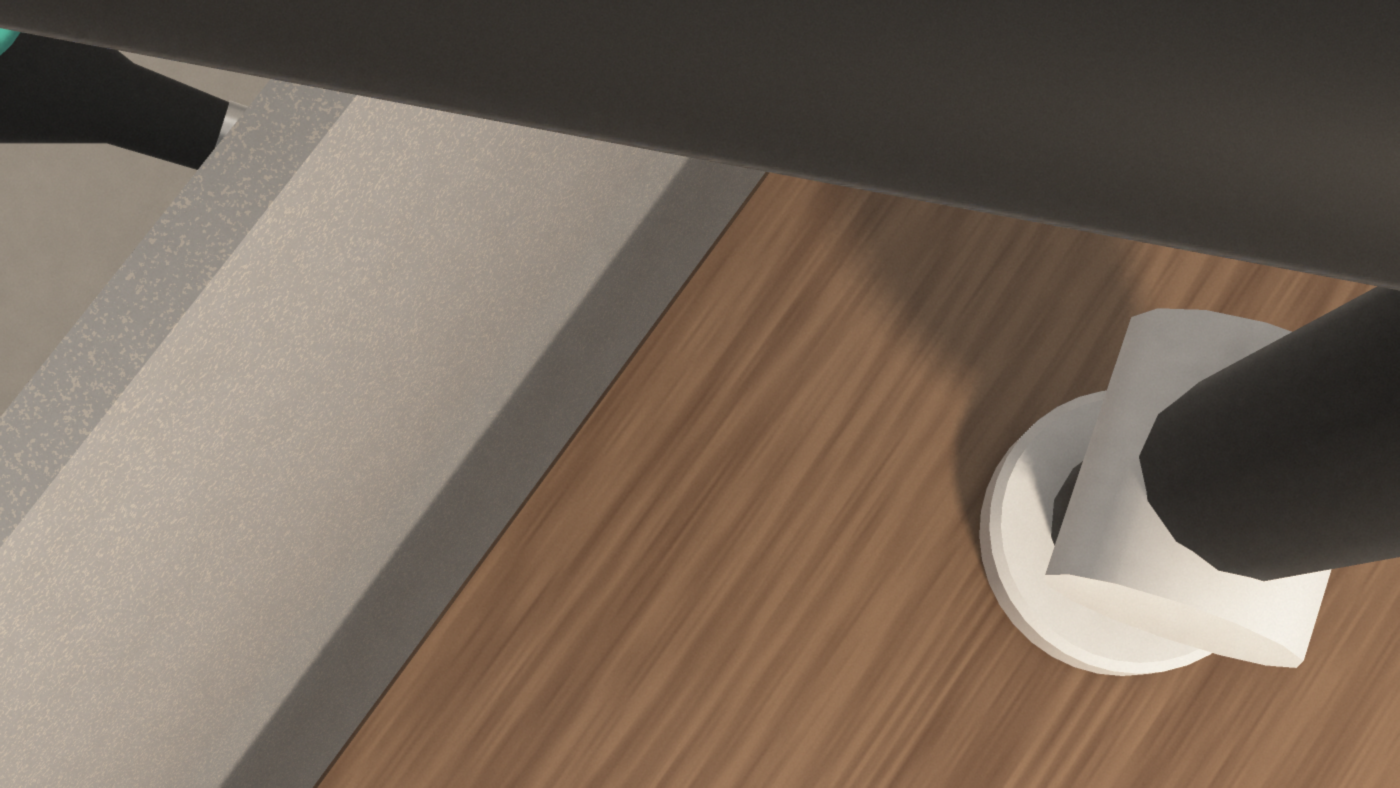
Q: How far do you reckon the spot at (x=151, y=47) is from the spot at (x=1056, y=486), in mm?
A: 465 mm
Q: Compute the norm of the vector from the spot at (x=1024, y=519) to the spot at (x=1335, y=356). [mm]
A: 294 mm
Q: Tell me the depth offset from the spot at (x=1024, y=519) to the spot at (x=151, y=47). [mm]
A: -381 mm
